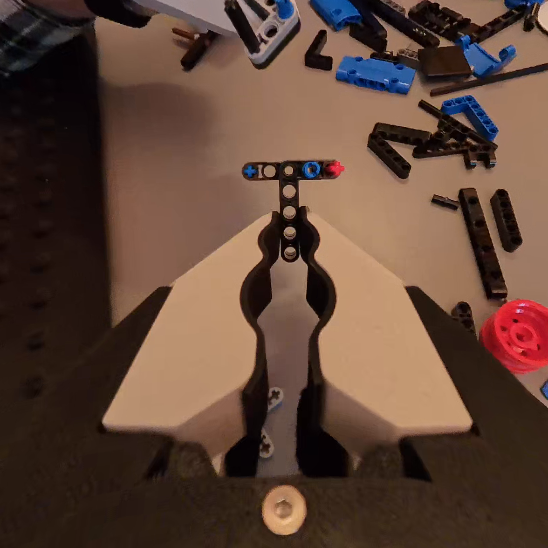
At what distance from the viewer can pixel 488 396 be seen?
69 millimetres

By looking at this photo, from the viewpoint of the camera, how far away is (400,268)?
0.684ft

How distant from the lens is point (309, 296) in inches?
4.46

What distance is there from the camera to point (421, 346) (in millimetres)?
79

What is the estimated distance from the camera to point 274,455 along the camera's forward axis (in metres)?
0.176

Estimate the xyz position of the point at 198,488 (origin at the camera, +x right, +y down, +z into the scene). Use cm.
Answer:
(-1.0, 2.9, 5.4)

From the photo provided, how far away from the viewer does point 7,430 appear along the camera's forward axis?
17.3 centimetres

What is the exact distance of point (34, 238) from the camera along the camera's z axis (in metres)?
0.216

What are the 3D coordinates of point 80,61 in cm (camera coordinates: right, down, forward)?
(-15.0, -16.8, 29.0)

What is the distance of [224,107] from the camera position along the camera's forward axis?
27.8 centimetres

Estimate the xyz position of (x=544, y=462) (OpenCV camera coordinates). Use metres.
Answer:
(0.043, 0.029, 0.059)

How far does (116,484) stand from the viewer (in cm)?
5.9
